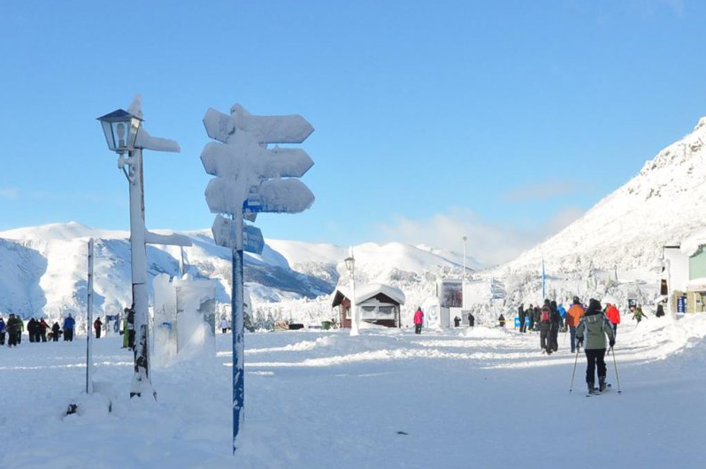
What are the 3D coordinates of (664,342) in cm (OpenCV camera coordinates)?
(1032, 371, 2960)

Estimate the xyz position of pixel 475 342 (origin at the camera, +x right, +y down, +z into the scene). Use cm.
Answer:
(532, 481, 3799)

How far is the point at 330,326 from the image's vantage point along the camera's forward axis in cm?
6513

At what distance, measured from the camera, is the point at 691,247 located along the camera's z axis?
172 ft

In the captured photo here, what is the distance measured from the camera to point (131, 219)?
38.3 ft

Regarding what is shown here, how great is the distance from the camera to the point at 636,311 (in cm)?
5865

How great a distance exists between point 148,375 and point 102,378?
534cm

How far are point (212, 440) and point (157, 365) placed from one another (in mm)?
13987

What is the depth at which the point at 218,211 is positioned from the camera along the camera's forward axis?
8.79 meters

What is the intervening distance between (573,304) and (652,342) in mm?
9708

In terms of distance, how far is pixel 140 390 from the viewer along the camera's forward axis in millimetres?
11561

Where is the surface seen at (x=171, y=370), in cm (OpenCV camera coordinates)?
(-427, 317, 1916)

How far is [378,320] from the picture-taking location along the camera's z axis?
194 feet

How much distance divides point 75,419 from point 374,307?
50075 mm

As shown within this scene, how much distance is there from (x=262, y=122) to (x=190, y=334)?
51.4 ft

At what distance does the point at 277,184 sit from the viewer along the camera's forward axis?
8808 mm

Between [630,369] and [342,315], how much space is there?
4312 cm

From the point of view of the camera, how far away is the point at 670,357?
73.9 ft
